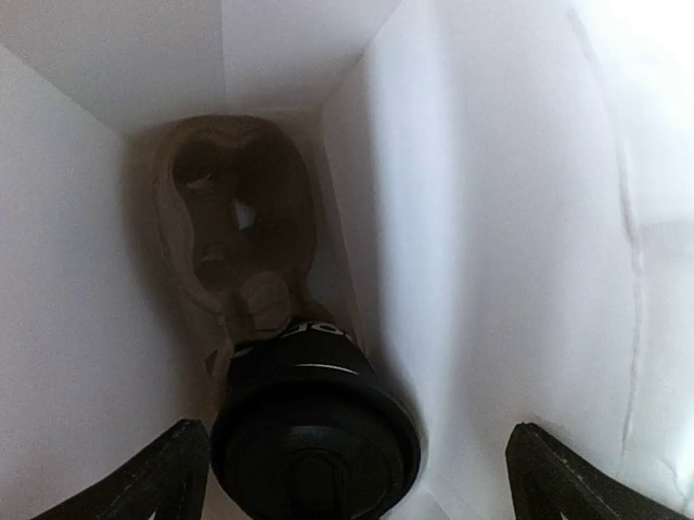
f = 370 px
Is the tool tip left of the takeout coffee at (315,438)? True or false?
false
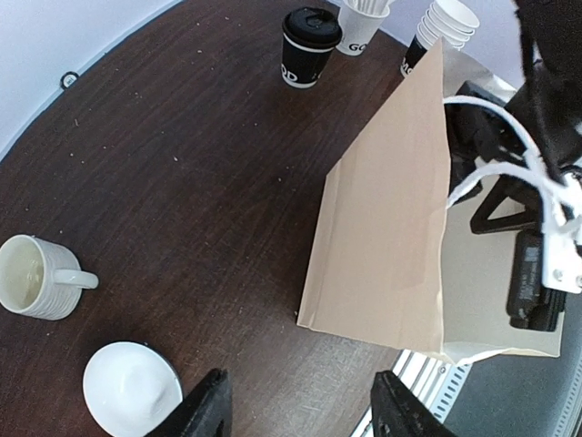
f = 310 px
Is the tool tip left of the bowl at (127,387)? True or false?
false
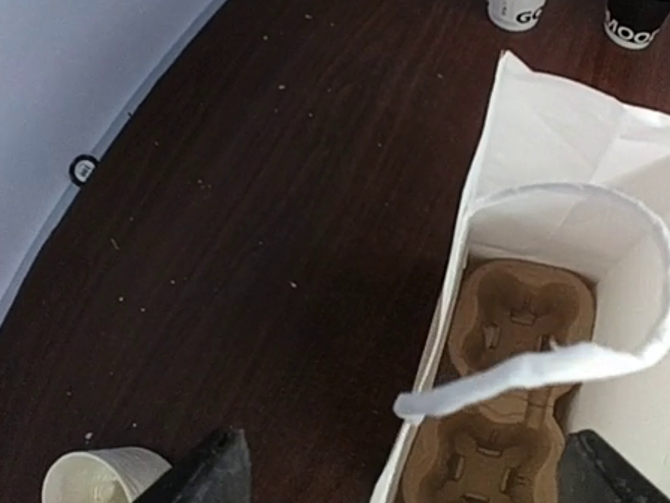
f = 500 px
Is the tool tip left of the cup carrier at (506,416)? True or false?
true
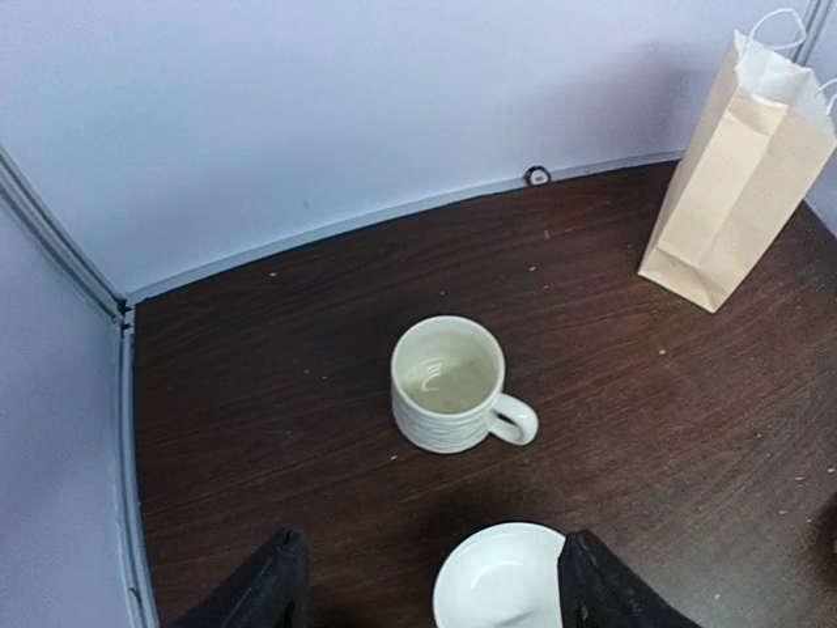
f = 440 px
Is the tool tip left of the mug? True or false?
true
